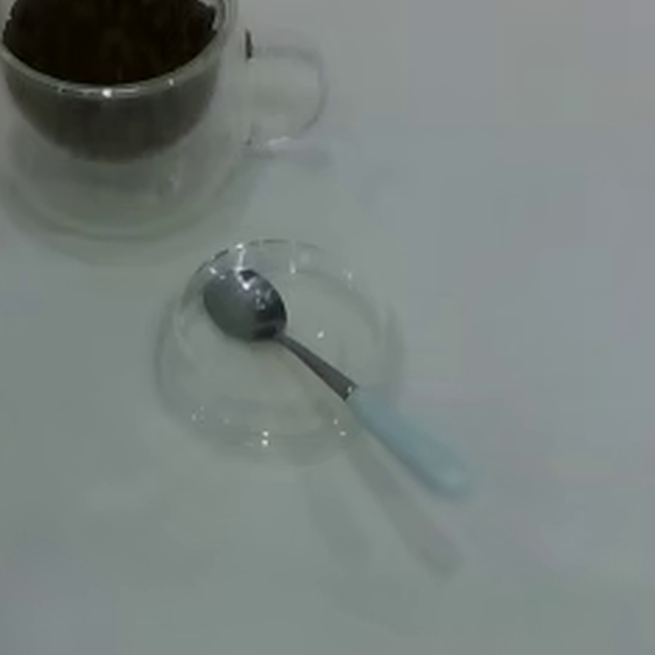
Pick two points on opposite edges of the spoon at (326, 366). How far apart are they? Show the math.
True span ~ 11.6 cm
Edges: (213, 281), (469, 474)
Span in pixels = sqrt((469 - 213)**2 + (474 - 281)**2) = 321 px
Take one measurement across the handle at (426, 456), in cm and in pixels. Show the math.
True span ~ 5.4 cm
Edges: (354, 389), (467, 493)
Span in pixels = sqrt((467 - 354)**2 + (493 - 389)**2) = 154 px
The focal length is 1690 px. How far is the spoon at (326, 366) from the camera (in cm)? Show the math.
Distance from the camera = focal length * true span / span in pixels = 1690 * 11.6 / 321 = 61.1 cm
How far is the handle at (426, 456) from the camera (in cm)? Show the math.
Distance from the camera = focal length * true span / span in pixels = 1690 * 5.4 / 154 = 59.3 cm
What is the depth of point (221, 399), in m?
0.580
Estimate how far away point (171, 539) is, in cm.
55.0
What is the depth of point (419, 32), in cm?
67.5
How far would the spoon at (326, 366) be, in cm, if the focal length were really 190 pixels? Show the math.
Distance from the camera = focal length * true span / span in pixels = 190 * 11.6 / 321 = 6.9 cm
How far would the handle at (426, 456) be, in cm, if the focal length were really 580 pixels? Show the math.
Distance from the camera = focal length * true span / span in pixels = 580 * 5.4 / 154 = 20.3 cm
